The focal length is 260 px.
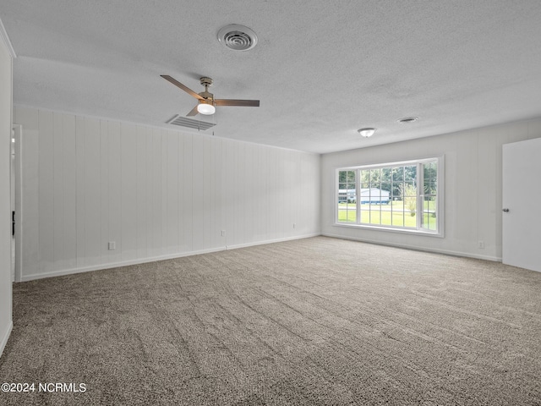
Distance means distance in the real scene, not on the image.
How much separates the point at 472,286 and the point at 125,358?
12.8 ft

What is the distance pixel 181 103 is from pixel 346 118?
250cm

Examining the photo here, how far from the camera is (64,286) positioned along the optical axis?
3406 millimetres

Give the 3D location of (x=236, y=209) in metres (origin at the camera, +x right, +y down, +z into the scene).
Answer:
(-0.76, 0.14, 5.88)

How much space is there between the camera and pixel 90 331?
7.36ft

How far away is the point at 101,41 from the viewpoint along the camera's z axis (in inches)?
84.3

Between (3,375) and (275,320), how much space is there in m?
1.90

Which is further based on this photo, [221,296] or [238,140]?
[238,140]

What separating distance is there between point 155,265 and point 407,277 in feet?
13.0

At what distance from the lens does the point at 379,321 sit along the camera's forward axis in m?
2.42

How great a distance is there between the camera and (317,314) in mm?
2590

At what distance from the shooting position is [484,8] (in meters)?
1.75

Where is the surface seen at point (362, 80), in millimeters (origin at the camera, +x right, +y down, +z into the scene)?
(990, -1318, 2848)

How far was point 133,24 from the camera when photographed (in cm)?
193

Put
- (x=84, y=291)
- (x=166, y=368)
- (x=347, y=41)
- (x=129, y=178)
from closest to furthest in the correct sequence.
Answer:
(x=166, y=368) → (x=347, y=41) → (x=84, y=291) → (x=129, y=178)

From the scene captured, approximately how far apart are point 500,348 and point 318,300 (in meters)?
1.52

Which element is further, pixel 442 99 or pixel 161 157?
pixel 161 157

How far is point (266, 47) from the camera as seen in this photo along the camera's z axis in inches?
87.7

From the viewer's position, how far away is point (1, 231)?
1.97 m

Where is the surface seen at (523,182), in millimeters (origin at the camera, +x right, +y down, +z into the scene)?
(3942, -322, 4109)

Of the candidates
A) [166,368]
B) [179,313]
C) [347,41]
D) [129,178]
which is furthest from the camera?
[129,178]

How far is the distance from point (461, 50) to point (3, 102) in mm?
3726

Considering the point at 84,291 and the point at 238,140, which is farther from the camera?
the point at 238,140
